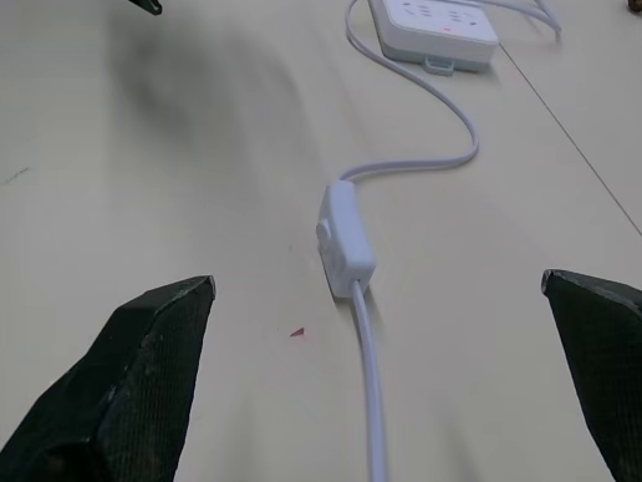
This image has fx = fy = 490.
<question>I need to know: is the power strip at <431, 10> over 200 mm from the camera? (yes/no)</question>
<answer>Yes</answer>
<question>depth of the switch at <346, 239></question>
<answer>21.3 cm</answer>
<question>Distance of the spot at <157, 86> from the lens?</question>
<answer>29.5 cm</answer>
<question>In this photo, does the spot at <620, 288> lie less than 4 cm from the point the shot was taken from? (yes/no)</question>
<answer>No</answer>
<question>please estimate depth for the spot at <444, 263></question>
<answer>25.2 cm</answer>
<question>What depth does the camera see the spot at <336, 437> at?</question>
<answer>18.3 cm</answer>
